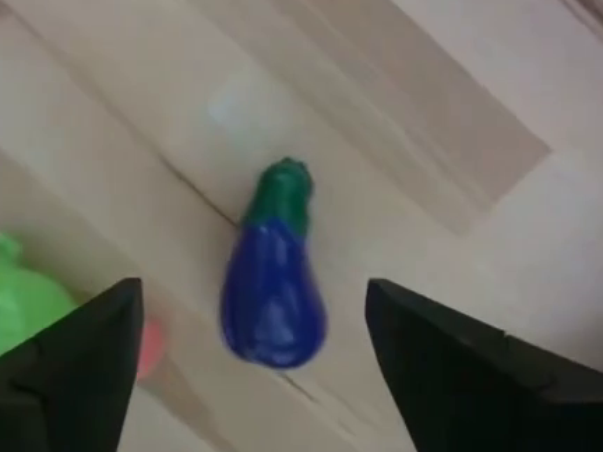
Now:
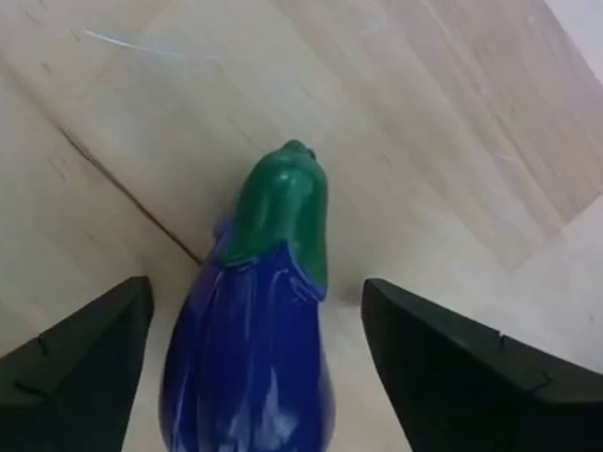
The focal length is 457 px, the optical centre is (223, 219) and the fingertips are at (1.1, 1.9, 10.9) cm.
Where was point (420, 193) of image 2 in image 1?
[381, 180]
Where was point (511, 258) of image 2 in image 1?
[454, 224]
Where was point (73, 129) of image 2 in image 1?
[167, 155]
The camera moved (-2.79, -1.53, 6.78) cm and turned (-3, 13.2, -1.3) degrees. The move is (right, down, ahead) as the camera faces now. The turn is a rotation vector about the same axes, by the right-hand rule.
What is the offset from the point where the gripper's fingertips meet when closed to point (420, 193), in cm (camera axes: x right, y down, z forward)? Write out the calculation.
Match in image 1: (381, 180)
Lens distortion: small
With the camera's turn undone = (381, 180) rotated by (3, -13.2, 1.3) degrees = (272, 161)
Parallax in x = 272 - 420 = -148 px
Pixels from centre = 272 - 223 = 49 px
Depth = (focal length × move right - pixels from centre × move ahead) / parallax = (457 × (-2.79) - 49 × 6.78) / (-148) = (-1275.03 - 332.22) / (-148) = -1607.25 / (-148) = 10.9 cm
Right of the camera = (x - centre x) × depth / focal length = (420 - 223) × 10.9 / 457 = 4.7 cm
Down from the camera = (y - centre y) × depth / focal length = (193 - 219) × 10.9 / 457 = -0.6 cm
Offset = (right, down, depth) - fingertips = (4.7, -0.6, 10.9) - (1.1, 1.9, 10.9) = (3.6, -2.5, 0.0) cm
Between the fingers? no
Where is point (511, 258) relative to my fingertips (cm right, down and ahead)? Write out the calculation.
Match in image 1: (454, 224)
Lens distortion: small
With the camera's turn undone = (454, 224) rotated by (3, -13.2, 1.3) degrees = (334, 204)
Parallax in x = 334 - 511 = -177 px
Pixels from centre = 334 - 223 = 111 px
Depth = (focal length × move right - pixels from centre × move ahead) / parallax = (457 × (-2.79) - 111 × 6.78) / (-177) = (-1275.03 - 752.58) / (-177) = -2027.61 / (-177) = 11.5 cm
Right of the camera = (x - centre x) × depth / focal length = (511 - 223) × 11.5 / 457 = 7.2 cm
Down from the camera = (y - centre y) × depth / focal length = (258 - 219) × 11.5 / 457 = 1.0 cm
Offset = (right, down, depth) - fingertips = (7.2, 1.0, 11.5) - (1.1, 1.9, 10.9) = (6.1, -0.9, 0.6) cm
Between the fingers? no
